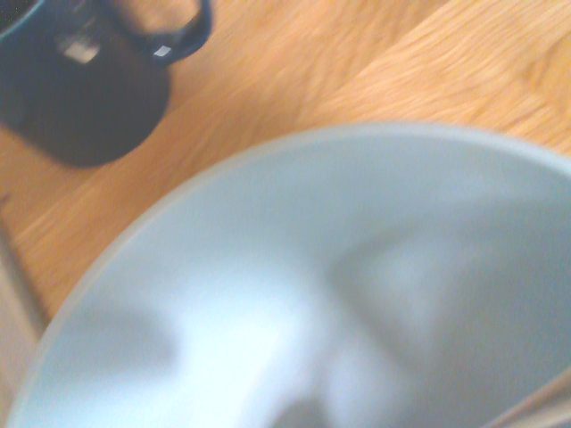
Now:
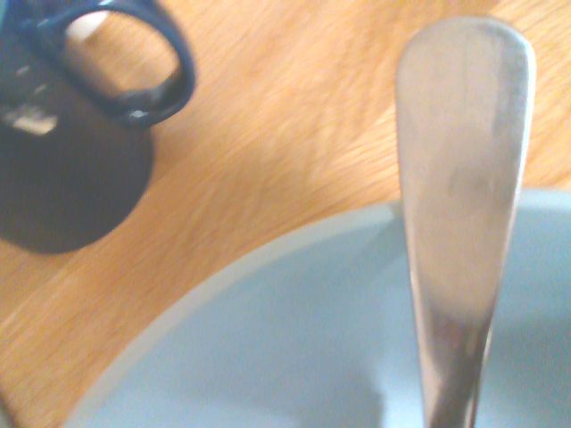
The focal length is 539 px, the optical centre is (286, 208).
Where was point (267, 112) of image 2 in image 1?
[268, 60]
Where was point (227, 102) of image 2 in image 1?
[235, 48]
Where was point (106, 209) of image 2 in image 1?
[125, 133]
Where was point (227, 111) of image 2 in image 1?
[234, 57]
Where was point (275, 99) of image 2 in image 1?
[276, 48]
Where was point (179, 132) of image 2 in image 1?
[192, 72]
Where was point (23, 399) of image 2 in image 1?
[49, 282]
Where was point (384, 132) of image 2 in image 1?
[363, 84]
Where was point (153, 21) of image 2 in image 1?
out of view
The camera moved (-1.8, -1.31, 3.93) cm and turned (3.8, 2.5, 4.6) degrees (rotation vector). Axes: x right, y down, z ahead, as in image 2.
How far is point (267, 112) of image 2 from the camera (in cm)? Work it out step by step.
Same point in image 1: (268, 60)
Lens distortion: small
Corrected for the turn = (268, 60) rotated by (-3.8, -2.5, -4.6) degrees = (235, 100)
Disparity in x = 235 − 267 = -32 px
Pixels from centre = 235 − 286 = -51 px
Depth = (focal length × move right − pixels from centre × move ahead) / disparity = (539 × (-1.8) − (-51) × 3.93) / (-32) = (-970.2 − (-200.43)) / (-32) = -769.77 / (-32) = 24.1 cm
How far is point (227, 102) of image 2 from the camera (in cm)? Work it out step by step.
Same point in image 1: (235, 48)
Lens distortion: small
Corrected for the turn = (235, 48) rotated by (-3.8, -2.5, -4.6) degrees = (201, 91)
Disparity in x = 201 − 227 = -26 px
Pixels from centre = 201 − 286 = -85 px
Depth = (focal length × move right − pixels from centre × move ahead) / disparity = (539 × (-1.8) − (-85) × 3.93) / (-26) = (-970.2 − (-334.05)) / (-26) = -636.15 / (-26) = 24.5 cm
